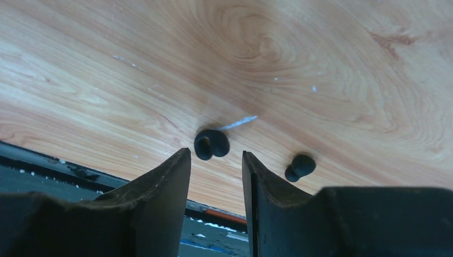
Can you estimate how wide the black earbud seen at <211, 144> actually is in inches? 1.0
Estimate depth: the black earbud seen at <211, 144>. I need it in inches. 6.3
